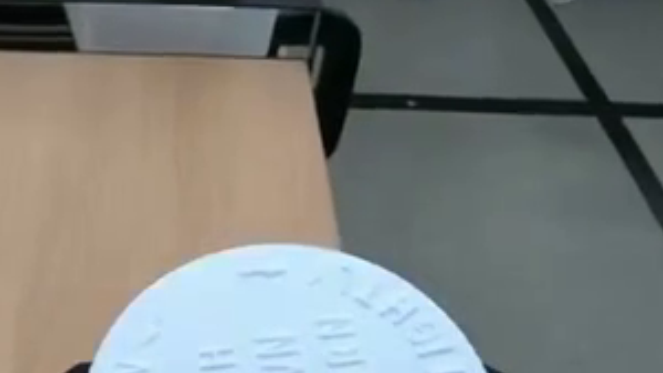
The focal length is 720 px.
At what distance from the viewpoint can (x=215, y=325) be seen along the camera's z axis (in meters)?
0.090

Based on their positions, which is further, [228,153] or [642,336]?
[642,336]

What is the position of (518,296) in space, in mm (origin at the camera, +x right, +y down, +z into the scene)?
(397, 245, 1634)

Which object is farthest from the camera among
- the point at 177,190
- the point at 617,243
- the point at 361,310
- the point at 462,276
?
the point at 617,243

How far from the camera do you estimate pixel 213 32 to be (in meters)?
0.416

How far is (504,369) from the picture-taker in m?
1.485

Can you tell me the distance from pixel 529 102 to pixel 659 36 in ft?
2.210

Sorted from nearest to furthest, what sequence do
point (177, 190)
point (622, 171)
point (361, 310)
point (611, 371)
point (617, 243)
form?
point (361, 310), point (177, 190), point (611, 371), point (617, 243), point (622, 171)

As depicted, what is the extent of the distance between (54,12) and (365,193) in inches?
49.04

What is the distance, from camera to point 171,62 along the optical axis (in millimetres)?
352

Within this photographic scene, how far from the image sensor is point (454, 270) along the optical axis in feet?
5.447

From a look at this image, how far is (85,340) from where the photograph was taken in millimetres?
232

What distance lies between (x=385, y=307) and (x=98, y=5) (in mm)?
352

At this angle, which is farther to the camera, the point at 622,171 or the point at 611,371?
the point at 622,171

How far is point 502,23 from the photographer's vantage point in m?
2.502

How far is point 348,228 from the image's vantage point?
5.561 ft

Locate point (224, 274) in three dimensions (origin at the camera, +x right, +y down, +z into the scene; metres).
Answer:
(-0.015, 0.012, 0.097)

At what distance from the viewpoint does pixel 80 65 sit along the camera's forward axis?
341 mm

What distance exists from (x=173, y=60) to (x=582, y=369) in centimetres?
137.0

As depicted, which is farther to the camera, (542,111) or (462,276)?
(542,111)

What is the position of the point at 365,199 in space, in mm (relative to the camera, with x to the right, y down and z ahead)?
(75, 35, 1781)

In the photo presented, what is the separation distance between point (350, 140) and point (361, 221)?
29.5 centimetres

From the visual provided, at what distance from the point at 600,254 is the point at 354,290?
1.794 meters
